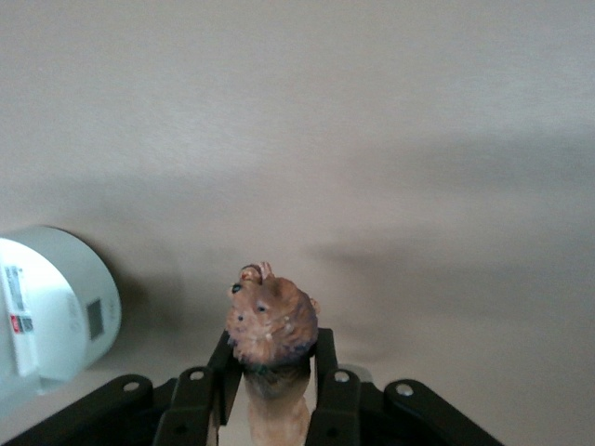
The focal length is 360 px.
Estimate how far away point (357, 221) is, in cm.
23.4
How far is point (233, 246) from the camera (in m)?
0.25
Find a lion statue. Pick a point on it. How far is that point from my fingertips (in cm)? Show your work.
Where the fingertips would meet: at (277, 363), depth ~ 16.4 cm
Lion statue: at (271, 321), depth ~ 12.0 cm
Ahead = object depth - fingertip depth = 12.0 - 16.4 = -4.4 cm
Right of the fingertips ~ 0.1 cm
Down from the fingertips ~ -3.1 cm
Distance = sqrt(ahead**2 + right**2 + down**2) = sqrt((-4.4)**2 + 0.1**2 + (-3.1)**2) = 5.4 cm
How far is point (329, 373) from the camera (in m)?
0.12
